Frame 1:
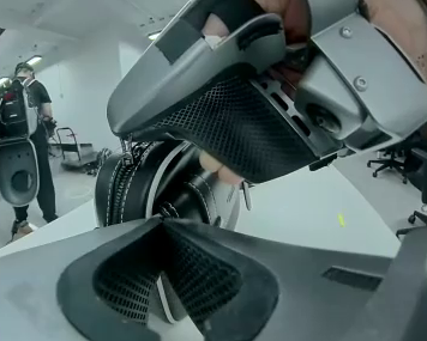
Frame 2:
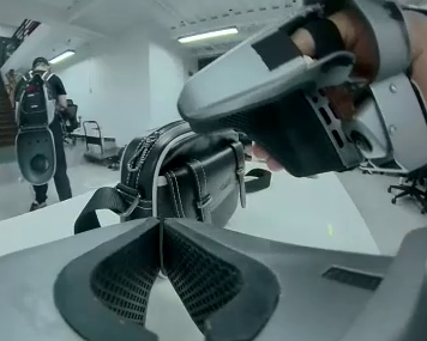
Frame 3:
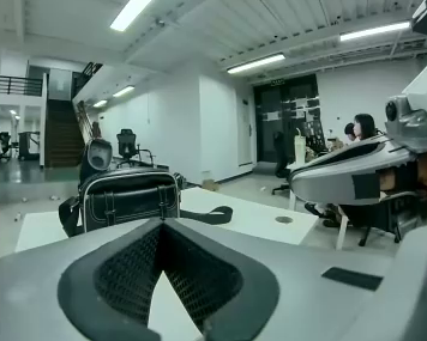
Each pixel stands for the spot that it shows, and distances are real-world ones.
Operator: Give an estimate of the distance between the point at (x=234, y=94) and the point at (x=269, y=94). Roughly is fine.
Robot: 3 ft.
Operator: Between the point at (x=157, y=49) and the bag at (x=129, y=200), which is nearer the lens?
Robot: The bag at (x=129, y=200).
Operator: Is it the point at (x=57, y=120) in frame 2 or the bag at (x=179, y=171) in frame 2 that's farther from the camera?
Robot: The point at (x=57, y=120) in frame 2.
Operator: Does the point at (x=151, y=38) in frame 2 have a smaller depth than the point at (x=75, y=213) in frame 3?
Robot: No.
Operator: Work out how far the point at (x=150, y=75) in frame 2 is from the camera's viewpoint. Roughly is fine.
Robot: 9 ft.
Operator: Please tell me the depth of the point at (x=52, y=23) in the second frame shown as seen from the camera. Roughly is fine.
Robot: 5 ft.
